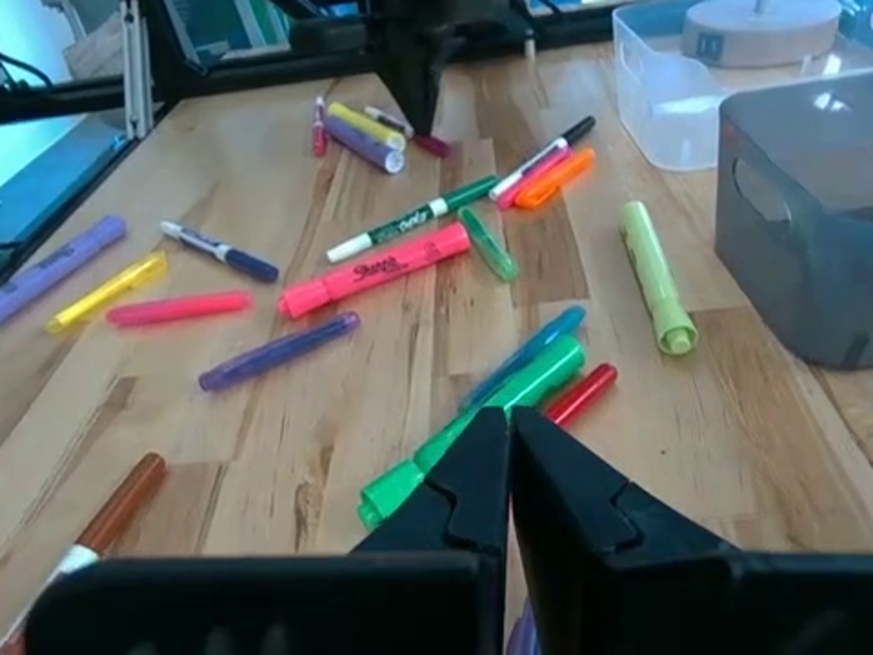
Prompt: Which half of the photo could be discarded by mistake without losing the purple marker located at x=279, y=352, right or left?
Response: right

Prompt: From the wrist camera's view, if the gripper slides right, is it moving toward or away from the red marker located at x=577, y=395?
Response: toward

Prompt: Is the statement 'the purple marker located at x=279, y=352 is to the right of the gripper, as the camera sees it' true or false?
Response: false

